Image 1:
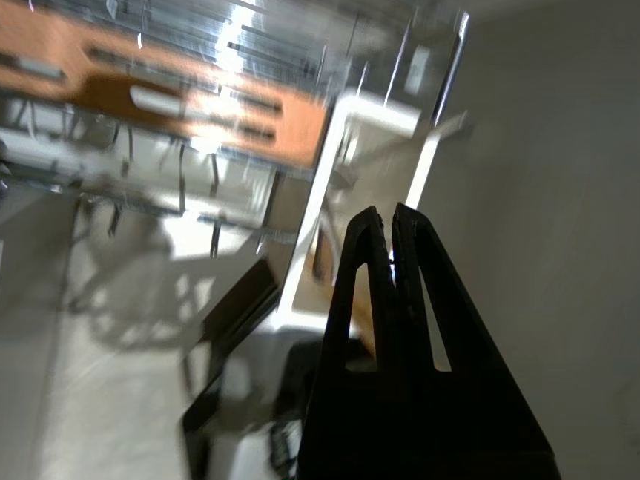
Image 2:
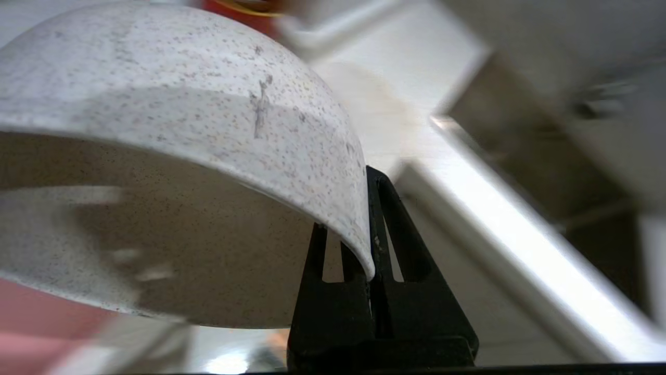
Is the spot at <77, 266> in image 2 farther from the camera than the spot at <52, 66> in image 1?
no
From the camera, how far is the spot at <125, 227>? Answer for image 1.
0.957 m
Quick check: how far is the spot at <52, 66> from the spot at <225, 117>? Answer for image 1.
0.103 m
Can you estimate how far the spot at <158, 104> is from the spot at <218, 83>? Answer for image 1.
0.040 m
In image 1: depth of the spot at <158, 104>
0.311 m
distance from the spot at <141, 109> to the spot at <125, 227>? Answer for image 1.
0.704 m
